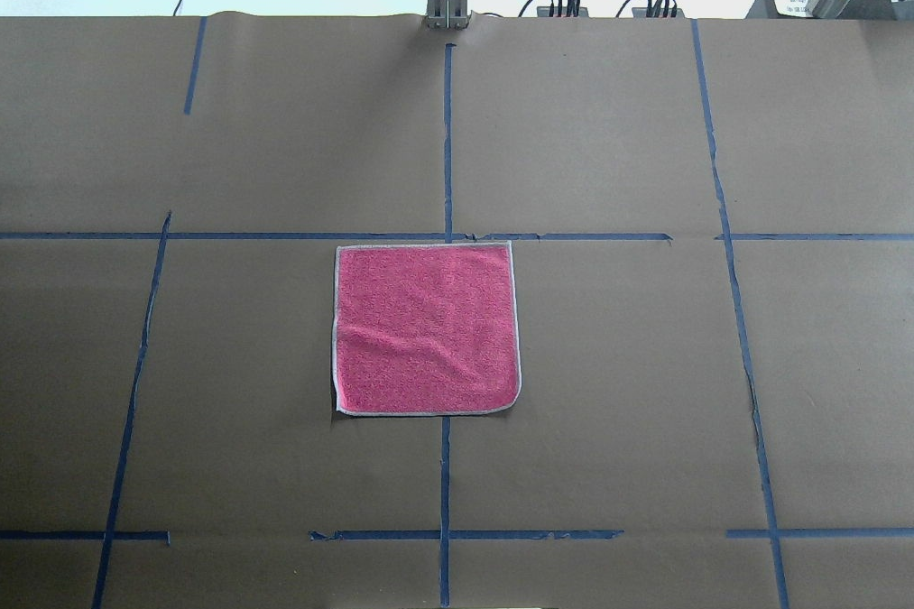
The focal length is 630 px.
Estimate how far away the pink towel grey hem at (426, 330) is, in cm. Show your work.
Physical size: about 24.0 cm
Edge pixels: (424, 244), (427, 415)
Size in the image = sqrt((427 - 424)^2 + (415 - 244)^2) = 171 px
Depth = focal length * physical size / size in the image = 630 * 24.0 / 171 = 88.4 cm
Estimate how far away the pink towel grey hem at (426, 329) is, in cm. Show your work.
Physical size: about 24.7 cm
Edge pixels: (333, 331), (518, 327)
Size in the image = sqrt((518 - 333)^2 + (331 - 327)^2) = 185 px
Depth = focal length * physical size / size in the image = 630 * 24.7 / 185 = 84.1 cm
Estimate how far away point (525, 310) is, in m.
0.858
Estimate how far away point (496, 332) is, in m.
0.844
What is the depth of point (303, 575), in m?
0.737
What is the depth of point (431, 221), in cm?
90.2
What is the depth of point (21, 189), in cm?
91.8
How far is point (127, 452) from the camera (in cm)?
78.8
